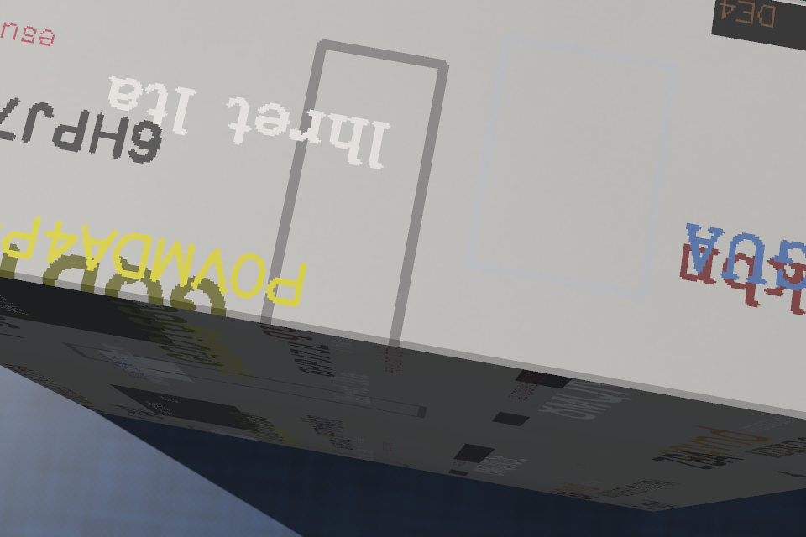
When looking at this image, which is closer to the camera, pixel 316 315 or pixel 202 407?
pixel 316 315

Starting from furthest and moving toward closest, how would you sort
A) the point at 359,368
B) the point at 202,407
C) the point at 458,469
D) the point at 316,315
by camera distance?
1. the point at 458,469
2. the point at 202,407
3. the point at 359,368
4. the point at 316,315

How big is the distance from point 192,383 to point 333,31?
0.336 feet

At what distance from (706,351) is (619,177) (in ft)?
0.085

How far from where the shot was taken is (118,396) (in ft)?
1.032

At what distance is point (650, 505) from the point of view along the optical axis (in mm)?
357

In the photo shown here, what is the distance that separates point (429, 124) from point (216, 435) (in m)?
0.231

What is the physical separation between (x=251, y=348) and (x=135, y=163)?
0.036 metres

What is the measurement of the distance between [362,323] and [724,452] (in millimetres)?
80

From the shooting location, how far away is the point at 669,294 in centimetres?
16.6

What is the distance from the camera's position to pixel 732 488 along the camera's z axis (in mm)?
269

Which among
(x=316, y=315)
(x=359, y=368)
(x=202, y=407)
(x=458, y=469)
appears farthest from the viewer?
(x=458, y=469)

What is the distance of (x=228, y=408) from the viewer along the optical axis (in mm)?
293

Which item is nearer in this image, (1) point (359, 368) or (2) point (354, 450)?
(1) point (359, 368)

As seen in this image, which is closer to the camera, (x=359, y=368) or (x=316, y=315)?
(x=316, y=315)

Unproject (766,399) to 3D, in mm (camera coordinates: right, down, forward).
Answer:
(47, 17, 163)

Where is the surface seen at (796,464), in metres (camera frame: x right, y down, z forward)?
(0.066, 0.033, 0.210)

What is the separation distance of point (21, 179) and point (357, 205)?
0.148 feet

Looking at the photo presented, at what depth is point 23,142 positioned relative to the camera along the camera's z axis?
0.169 metres

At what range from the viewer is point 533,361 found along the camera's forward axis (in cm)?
16.4

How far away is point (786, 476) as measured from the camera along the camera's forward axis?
0.229m

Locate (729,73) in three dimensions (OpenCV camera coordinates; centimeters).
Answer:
(4.5, -2.7, 17.3)

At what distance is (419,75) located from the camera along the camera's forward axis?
0.566ft
